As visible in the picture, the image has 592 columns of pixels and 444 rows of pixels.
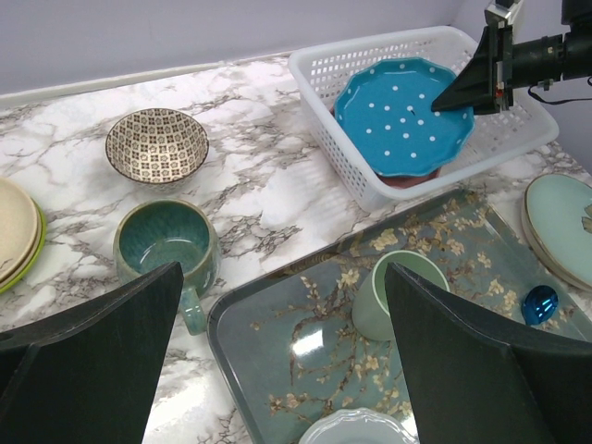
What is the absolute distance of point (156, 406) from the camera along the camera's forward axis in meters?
0.350

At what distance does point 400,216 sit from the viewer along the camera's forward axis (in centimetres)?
50.6

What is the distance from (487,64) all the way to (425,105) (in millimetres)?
91

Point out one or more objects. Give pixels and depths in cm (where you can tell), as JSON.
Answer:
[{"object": "pink plate", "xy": [407, 180]}, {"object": "patterned bowl", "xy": [156, 145], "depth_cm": 47.7}, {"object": "dark teal mug", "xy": [166, 242], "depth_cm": 41.2}, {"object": "stacked plates", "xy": [13, 231], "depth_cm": 38.8}, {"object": "dotted plate", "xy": [403, 116], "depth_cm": 52.0}]

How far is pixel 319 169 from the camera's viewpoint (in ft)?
1.758

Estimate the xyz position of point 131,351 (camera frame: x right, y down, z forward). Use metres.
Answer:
(-0.050, 0.037, 0.107)

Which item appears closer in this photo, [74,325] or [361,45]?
[74,325]

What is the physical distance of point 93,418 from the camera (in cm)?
8.8

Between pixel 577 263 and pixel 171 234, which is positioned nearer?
pixel 171 234

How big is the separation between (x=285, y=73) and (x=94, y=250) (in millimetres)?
421

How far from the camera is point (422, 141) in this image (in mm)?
504

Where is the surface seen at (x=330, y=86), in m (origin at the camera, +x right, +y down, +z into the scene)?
(0.050, -0.218, 0.561)

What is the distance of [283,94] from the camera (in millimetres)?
601

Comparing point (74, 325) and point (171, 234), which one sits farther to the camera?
point (171, 234)

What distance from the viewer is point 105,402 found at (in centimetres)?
9.3

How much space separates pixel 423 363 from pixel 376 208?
40.1 cm

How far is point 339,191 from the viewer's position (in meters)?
0.523

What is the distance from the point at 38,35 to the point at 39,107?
0.092 meters
